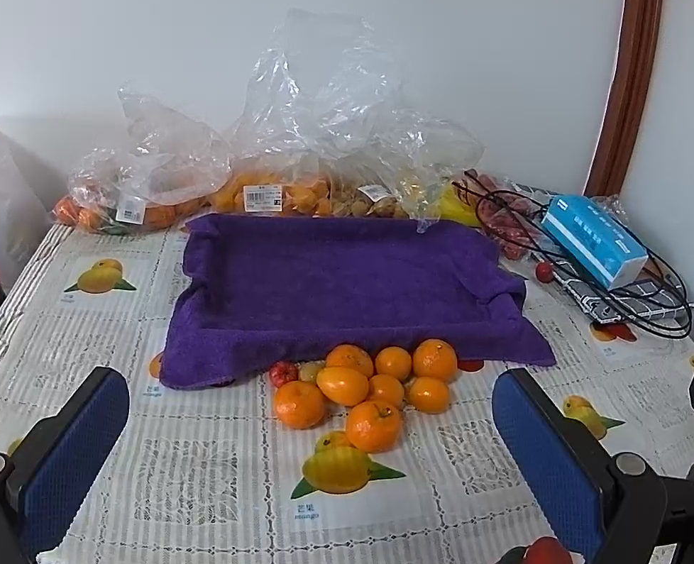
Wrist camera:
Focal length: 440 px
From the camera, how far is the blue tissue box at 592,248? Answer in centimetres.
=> 54.1
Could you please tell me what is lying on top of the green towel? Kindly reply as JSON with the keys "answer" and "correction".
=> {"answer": "Nothing appears to be lying on top of the towel.", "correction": "The towel is purple, not green."}
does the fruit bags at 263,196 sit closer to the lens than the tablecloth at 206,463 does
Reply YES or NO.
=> NO.
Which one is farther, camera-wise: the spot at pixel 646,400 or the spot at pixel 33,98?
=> spot at pixel 33,98
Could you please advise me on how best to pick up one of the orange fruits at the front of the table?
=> Please grip it gently around its sides, using light pressure so that the fruit isn't bruised.
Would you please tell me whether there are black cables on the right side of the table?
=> Yes, there are.
